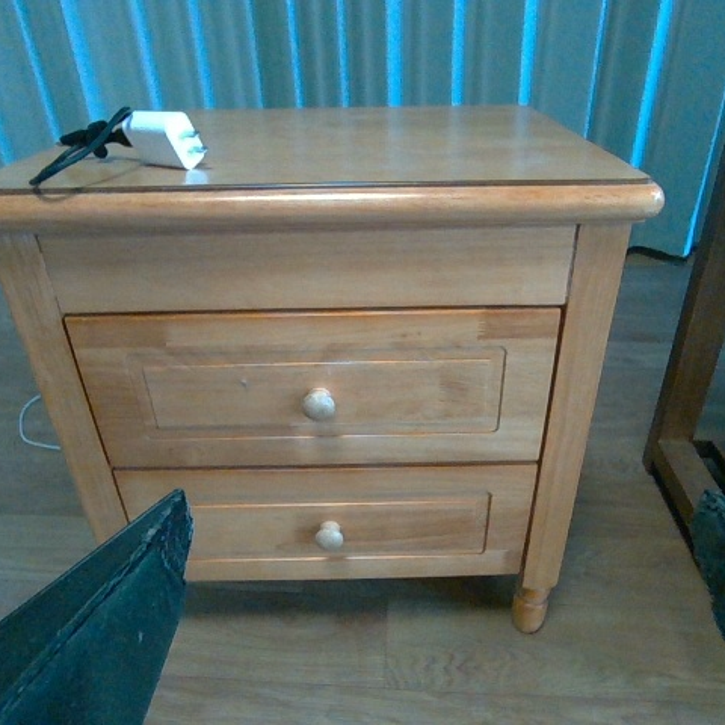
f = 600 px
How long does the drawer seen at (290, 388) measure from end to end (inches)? ~14.5 in
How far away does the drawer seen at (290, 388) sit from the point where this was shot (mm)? ~477 mm
